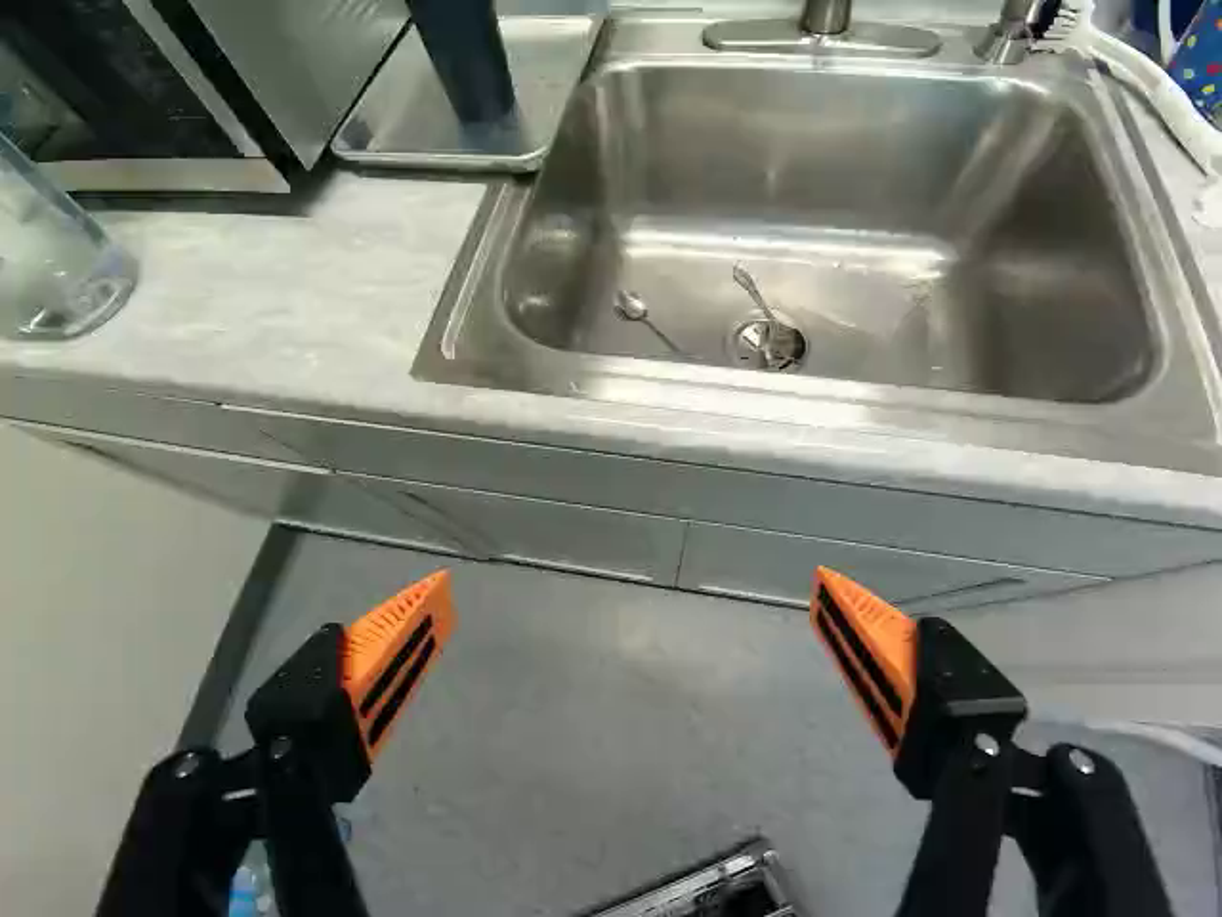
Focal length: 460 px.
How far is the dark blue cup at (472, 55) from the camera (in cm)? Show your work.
Physical size ≈ 6.9 cm
Edge pixels: (433, 65), (502, 48)
Size in pixels = √((502 − 433)² + (65 − 48)²) = 71 px
Depth = focal length × physical size / size in pixels = 460 × 6.9 / 71 = 44.7 cm
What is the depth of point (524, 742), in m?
1.05
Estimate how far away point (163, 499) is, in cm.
94.5
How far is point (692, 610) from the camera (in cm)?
112.4
